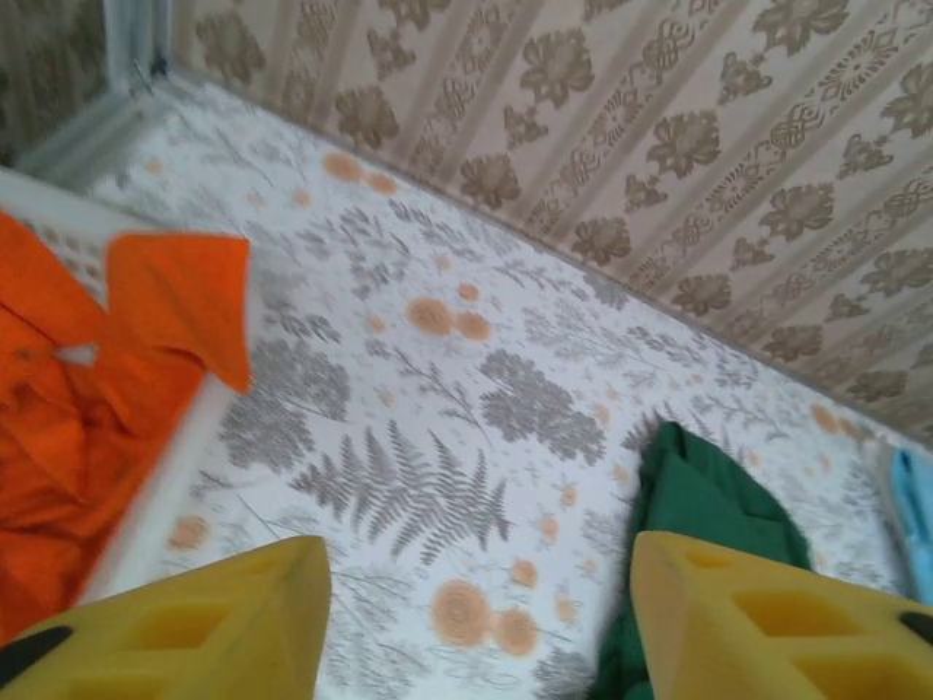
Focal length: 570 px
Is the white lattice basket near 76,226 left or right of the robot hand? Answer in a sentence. The lateral correction needed for the white lattice basket near 76,226 is to the left.
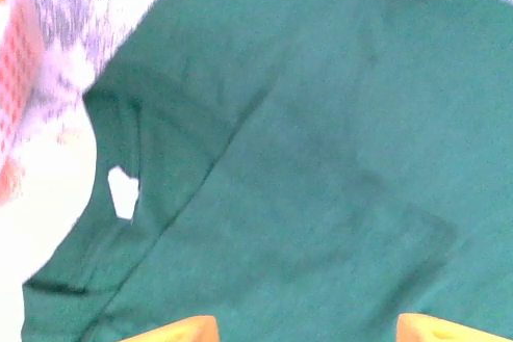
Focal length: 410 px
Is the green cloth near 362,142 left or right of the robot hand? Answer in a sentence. The lateral correction needed for the green cloth near 362,142 is to the right.
